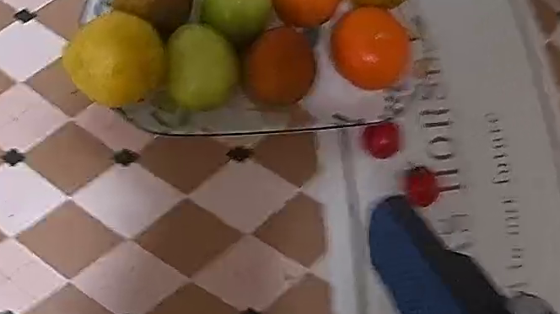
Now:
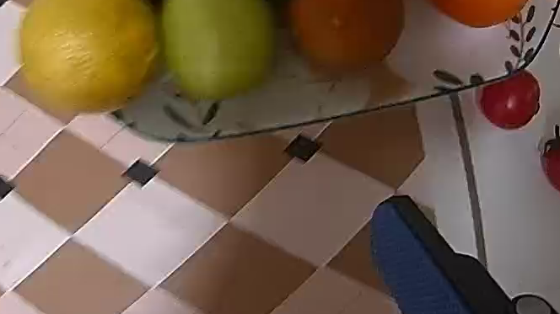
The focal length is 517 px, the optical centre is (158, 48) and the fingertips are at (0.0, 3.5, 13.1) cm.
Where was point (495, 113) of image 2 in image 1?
[371, 146]
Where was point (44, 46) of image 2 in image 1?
[95, 54]
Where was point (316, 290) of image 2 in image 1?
[242, 250]
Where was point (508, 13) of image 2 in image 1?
[386, 83]
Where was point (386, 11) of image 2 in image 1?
[306, 70]
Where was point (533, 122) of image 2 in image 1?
[395, 157]
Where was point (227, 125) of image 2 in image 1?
[195, 128]
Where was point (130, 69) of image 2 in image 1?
[145, 80]
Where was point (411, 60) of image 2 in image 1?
[317, 104]
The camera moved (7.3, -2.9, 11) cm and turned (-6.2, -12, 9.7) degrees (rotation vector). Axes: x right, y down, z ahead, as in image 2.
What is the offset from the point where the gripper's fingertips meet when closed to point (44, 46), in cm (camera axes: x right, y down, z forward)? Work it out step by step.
In image 1: (95, 54)
Lens distortion: small
Corrected for the turn = (95, 54) rotated by (6.2, 12, -9.7) degrees = (200, -1)
Shift in x = 200 - 44 = 156 px
Pixels from centre = 200 - 158 = 42 px
Depth = (focal length * move right - pixels from centre * move ahead) / shift = (517 * 7.3 - 42 * 11) / 156 = (3774.1 - 462) / 156 = 3312.1 / 156 = 21.2 cm
Right of the camera = (x - centre x) * depth / focal length = (44 - 158) * 21.2 / 517 = -4.7 cm
Down from the camera = (y - centre y) * depth / focal length = (46 - 48) * 21.2 / 517 = -0.1 cm
From the fingertips = (right, down, depth) - fingertips = (-4.7, -0.1, 21.2) - (0.0, 3.5, 13.1) = (-4.7, -3.6, 8.1) cm
Between the fingers? no
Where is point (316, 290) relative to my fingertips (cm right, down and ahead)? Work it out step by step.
In image 1: (242, 250)
Lens distortion: too large to triangulate
Estimated depth ~ 22.2 cm
Right of the camera ~ 7.6 cm
Down from the camera ~ 11.7 cm
From the fingertips = (right, down, depth) - fingertips = (7.6, 11.7, 22.2) - (0.0, 3.5, 13.1) = (7.6, 8.2, 9.1) cm
Between the fingers? no
